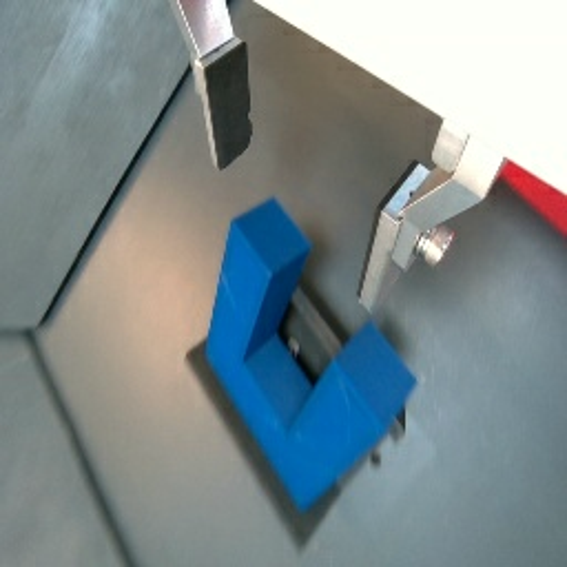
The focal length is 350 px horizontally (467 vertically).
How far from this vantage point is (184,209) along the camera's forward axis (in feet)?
0.961

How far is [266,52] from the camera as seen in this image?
0.902 feet

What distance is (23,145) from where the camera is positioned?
28.7 centimetres

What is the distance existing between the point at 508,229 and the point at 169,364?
256 mm

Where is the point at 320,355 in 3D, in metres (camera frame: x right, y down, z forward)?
(0.029, 0.037, 0.237)

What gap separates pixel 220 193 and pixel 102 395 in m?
0.175

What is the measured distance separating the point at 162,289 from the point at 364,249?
170mm

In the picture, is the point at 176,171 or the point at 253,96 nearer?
the point at 253,96

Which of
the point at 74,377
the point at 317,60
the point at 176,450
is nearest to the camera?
the point at 317,60

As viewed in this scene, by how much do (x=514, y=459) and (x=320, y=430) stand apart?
0.124 m

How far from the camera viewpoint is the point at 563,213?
7.23 inches

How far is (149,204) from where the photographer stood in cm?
30.7

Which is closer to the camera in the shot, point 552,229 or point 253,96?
point 552,229

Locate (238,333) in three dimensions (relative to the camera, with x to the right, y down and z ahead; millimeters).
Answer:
(-22, 22, 198)

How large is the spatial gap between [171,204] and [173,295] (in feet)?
0.194

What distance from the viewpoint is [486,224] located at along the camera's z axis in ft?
0.698

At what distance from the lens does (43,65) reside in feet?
0.893

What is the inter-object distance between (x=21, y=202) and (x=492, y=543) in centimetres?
40.1

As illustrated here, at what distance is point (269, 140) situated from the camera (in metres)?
0.269

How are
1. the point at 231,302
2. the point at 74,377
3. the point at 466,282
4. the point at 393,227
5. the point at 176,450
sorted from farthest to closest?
the point at 74,377, the point at 176,450, the point at 466,282, the point at 231,302, the point at 393,227

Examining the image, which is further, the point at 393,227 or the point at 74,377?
the point at 74,377

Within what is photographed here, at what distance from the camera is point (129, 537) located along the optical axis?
0.292m

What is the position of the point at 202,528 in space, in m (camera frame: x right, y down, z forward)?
(-0.058, 0.144, 0.268)
